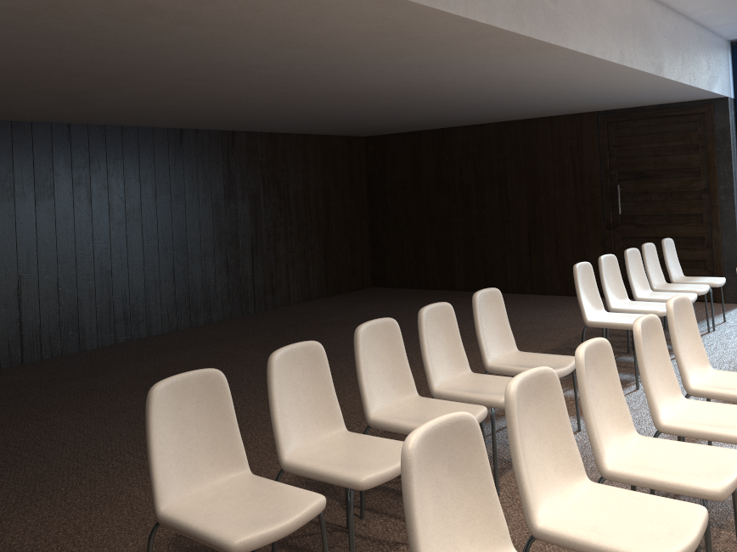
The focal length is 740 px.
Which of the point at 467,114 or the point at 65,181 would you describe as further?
the point at 467,114

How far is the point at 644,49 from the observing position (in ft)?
20.4

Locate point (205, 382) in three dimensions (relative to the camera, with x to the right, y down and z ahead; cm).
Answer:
(-64, 41, 298)

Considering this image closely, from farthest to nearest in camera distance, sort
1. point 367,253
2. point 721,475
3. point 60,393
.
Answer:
point 367,253 > point 60,393 > point 721,475

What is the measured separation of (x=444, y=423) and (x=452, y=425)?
0.04 m

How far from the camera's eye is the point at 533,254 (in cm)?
1043

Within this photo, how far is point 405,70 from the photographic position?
217 inches

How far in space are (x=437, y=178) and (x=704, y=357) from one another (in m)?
7.31

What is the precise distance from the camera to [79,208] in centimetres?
803

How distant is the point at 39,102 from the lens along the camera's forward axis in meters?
6.15

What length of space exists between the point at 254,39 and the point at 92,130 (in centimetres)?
467

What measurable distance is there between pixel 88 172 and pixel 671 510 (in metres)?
7.13

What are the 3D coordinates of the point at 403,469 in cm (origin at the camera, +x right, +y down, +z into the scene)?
(9, 50, 204)

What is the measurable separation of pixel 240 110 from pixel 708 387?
206 inches

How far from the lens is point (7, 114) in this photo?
6.81 meters

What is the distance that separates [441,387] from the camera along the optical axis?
4.14 meters

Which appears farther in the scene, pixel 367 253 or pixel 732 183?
pixel 367 253

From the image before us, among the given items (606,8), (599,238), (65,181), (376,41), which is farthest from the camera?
(599,238)

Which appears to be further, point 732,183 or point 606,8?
point 732,183

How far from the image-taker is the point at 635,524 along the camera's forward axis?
250cm

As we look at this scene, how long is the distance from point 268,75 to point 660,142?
5823mm

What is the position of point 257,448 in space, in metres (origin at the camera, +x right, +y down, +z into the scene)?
(-0.69, 1.06, 4.80)

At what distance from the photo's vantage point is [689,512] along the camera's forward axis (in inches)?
99.2
